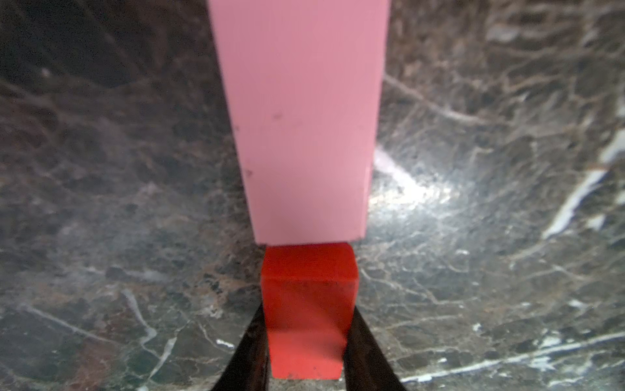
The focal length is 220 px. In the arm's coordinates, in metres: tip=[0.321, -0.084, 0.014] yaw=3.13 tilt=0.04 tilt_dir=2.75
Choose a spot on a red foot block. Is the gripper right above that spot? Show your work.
Red foot block: at (320, 288)
Going straight down, the gripper lands at: (307, 313)
Gap right in the image ≈ 0.003 m
Gap up in the image ≈ 0.035 m
Image right, in the arm's axes = (cos(yaw), sin(yaw)) = (cos(3.13), sin(3.13)) = (-1.000, 0.012)
Image up, in the arm's axes = (-sin(yaw), cos(yaw)) = (-0.012, -1.000)
Move = gap right × image right + gap up × image up = 0.003 × (-1.000, 0.012) + 0.035 × (-0.012, -1.000) = (-0.003, -0.035) m
Goal = tip + move = (0.321, -0.084) + (-0.003, -0.035) = (0.318, -0.119) m
Length of the move = √((-0.003)² + (-0.035)²) = 0.035 m
Lined up (within 0.02 m)? 0.035 ≥ 0.02, so no
